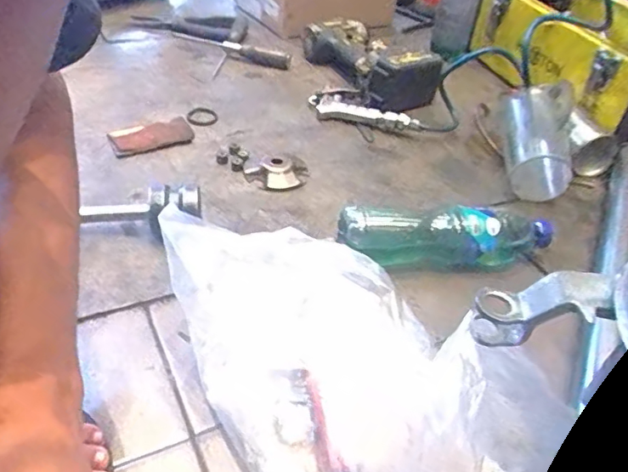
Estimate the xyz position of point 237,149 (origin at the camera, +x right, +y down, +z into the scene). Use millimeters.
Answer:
(-100, -113, 710)

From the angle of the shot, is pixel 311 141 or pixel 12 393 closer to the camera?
pixel 12 393

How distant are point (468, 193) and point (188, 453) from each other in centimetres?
45.3

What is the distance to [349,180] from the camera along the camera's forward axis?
2.208 ft

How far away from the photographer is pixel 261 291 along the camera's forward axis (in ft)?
1.41

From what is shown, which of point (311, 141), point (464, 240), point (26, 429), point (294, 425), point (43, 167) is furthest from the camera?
point (311, 141)

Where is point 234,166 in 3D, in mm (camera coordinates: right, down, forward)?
(-100, -88, 685)

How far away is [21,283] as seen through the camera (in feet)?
0.80

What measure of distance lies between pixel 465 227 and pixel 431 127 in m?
0.28

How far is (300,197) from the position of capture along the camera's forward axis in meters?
0.65

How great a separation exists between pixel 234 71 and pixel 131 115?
21.2 cm

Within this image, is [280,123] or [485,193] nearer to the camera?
[485,193]

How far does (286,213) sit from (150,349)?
0.799 feet

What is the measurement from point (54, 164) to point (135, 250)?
0.27 m

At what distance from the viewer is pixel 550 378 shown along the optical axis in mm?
275

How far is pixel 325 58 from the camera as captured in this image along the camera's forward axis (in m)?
0.94

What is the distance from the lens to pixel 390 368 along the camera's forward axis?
0.41m

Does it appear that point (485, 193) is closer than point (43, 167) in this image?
No

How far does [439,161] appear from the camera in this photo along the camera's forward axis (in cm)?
74.7

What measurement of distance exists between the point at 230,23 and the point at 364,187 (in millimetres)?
598

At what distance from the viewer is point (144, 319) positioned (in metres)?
0.49

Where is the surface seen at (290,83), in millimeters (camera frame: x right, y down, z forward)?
(-38, -244, 872)

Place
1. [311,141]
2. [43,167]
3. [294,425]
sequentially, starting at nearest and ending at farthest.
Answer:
1. [43,167]
2. [294,425]
3. [311,141]
